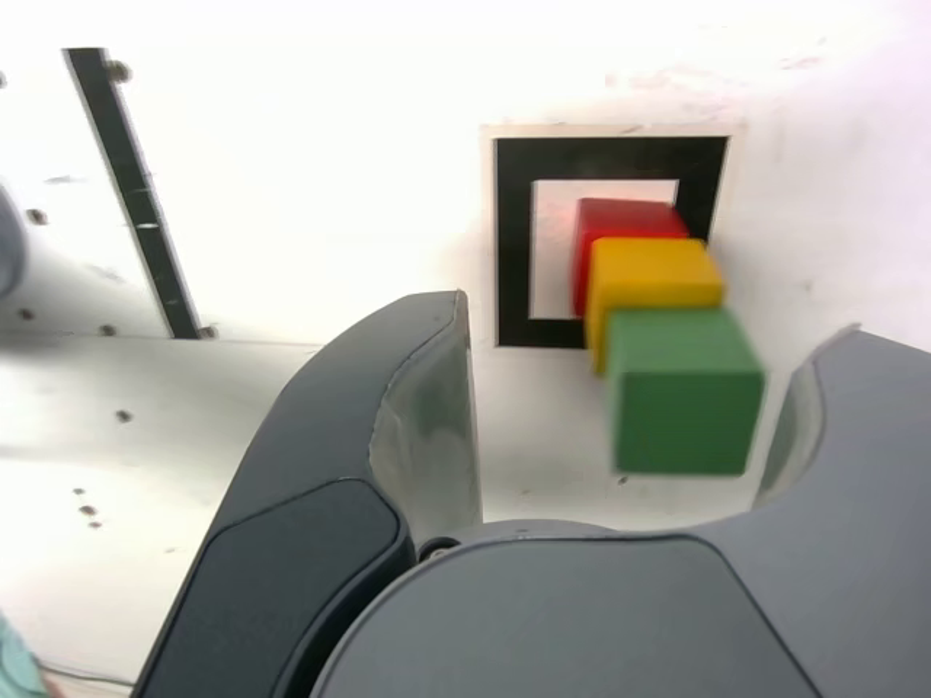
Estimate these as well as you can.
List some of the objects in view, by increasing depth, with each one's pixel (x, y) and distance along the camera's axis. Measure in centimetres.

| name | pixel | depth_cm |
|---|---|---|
| green cube | [685, 387] | 15.8 |
| yellow cube | [626, 274] | 19.2 |
| red cube | [595, 218] | 23.6 |

